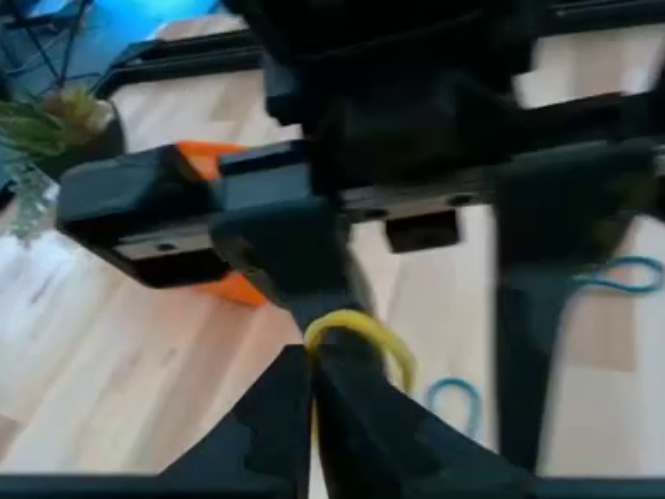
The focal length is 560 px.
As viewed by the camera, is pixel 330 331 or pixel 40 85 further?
pixel 40 85

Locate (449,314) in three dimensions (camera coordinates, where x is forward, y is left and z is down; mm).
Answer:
(347, -70, 39)

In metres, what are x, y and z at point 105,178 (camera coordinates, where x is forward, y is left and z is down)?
(0.137, 0.058, -0.018)

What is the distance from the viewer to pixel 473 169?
5.37 inches

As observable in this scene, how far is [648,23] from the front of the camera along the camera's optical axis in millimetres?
530

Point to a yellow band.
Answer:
(365, 341)

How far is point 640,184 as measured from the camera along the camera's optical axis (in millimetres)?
114

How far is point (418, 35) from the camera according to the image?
0.407 feet

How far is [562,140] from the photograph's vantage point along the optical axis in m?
0.13

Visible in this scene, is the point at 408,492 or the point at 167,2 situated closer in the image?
the point at 408,492

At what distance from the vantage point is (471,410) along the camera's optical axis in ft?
0.98

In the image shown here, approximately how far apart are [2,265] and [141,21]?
344.3 centimetres

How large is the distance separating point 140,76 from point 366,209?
67.8cm

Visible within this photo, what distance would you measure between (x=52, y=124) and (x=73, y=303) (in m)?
0.17

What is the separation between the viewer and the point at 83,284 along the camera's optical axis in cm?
44.7

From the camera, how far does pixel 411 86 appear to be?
0.13 m

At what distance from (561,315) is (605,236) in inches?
0.82
